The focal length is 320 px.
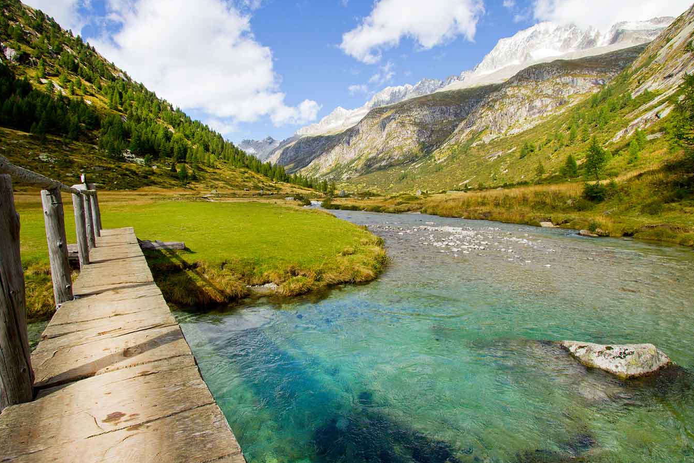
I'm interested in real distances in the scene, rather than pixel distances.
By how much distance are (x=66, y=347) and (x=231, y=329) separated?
8.43 meters

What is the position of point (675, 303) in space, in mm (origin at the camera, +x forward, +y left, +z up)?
(15820, -16127, -3513)

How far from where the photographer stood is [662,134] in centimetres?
7772

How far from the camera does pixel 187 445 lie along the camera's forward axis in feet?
11.1

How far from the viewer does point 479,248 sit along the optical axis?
30.6m

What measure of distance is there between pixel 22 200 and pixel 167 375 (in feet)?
210

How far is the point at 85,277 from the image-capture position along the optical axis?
974 centimetres

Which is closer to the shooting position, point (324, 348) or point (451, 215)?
point (324, 348)

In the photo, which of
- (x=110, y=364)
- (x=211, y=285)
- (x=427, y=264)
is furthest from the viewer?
(x=427, y=264)

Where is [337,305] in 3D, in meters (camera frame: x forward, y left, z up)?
(16.56, 0.51, -3.87)

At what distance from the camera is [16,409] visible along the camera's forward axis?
3895 millimetres

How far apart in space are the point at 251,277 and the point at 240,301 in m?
1.88

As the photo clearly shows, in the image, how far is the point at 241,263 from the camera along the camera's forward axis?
19.1 meters

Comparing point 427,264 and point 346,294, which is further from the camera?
point 427,264

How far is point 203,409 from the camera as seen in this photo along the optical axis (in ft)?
13.1

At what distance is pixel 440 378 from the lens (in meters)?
10.6

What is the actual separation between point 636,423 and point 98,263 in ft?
57.3

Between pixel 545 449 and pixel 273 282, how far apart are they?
1411cm

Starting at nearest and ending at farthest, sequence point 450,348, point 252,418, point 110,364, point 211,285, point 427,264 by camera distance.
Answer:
point 110,364 < point 252,418 < point 450,348 < point 211,285 < point 427,264

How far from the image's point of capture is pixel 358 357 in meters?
11.9

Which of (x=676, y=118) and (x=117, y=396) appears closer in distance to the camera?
(x=117, y=396)

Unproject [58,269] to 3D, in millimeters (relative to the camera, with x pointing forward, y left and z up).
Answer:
(8171, 7540, -986)

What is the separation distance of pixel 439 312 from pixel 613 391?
6.91m
